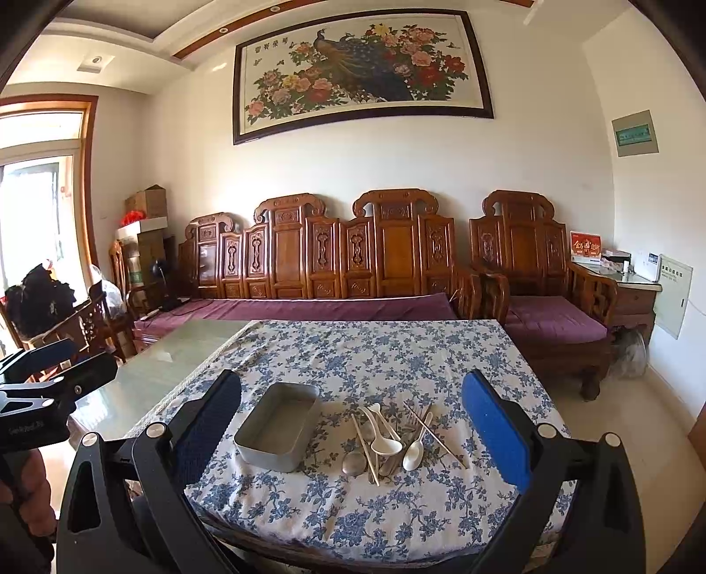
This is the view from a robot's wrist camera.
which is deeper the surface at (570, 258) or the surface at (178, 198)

Checking the surface at (570, 258) against the surface at (178, 198), the farther from the camera turns out to be the surface at (178, 198).

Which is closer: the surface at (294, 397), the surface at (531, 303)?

Of the surface at (294, 397) and the surface at (531, 303), the one in front from the camera's view is the surface at (294, 397).

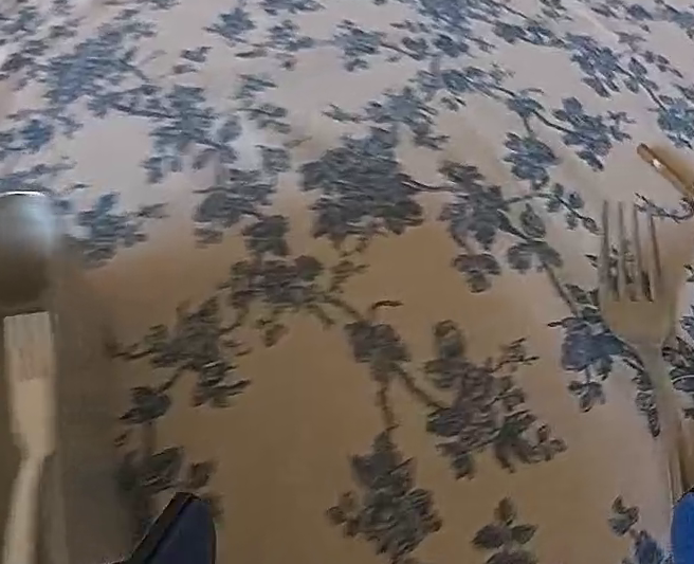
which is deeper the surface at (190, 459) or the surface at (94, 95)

Checking the surface at (190, 459) against the surface at (94, 95), the farther from the camera turns out to be the surface at (94, 95).

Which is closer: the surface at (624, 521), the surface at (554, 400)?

Of the surface at (624, 521) and the surface at (554, 400), the one in front from the camera's view is the surface at (624, 521).

